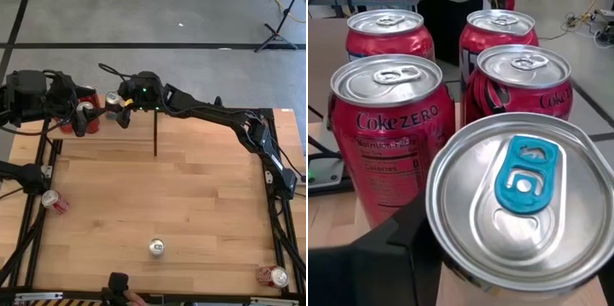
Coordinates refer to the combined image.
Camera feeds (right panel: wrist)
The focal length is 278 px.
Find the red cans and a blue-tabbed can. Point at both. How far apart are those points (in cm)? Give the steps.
Red cans: at (389, 128), depth ≈ 12.9 cm
Blue-tabbed can: at (527, 200), depth ≈ 7.9 cm
Gap across the image ≈ 6.2 cm
Depth gap = 12.9 - 7.9 = 5.0 cm
Straight-line distance = sqrt(gap across the image^2 + depth gap^2) = sqrt(6.2^2 + 5.0^2) = 8.0 cm
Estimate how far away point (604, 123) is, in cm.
202.0
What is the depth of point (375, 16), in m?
0.210
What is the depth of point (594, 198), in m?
0.081
